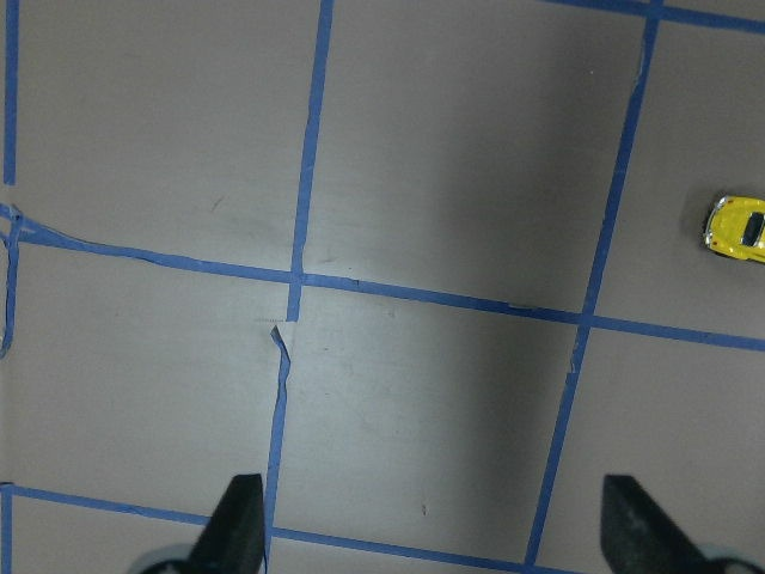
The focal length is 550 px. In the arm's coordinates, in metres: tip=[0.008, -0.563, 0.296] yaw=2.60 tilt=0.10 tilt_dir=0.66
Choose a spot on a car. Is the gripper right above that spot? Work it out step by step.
Car: pixel (736, 218)
Going straight down, the gripper lands at: (414, 286)
Error right in the image ≈ 0.242 m
Error up in the image ≈ 0.057 m
Image right, in the arm's axes = (cos(yaw), sin(yaw)) = (cos(2.60), sin(2.60)) = (-0.857, 0.516)
Image up, in the arm's axes = (-sin(yaw), cos(yaw)) = (-0.516, -0.857)
Move = error right × image right + error up × image up = 0.242 × (-0.857, 0.516) + 0.057 × (-0.516, -0.857) = (-0.237, 0.076) m
New position = tip + move = (0.008, -0.563) + (-0.237, 0.076) = (-0.229, -0.487) m
Distance to move = √((-0.237)² + 0.076²) = 0.249 m
Lined up (within 0.02 m)? 0.249 ≥ 0.02, so no
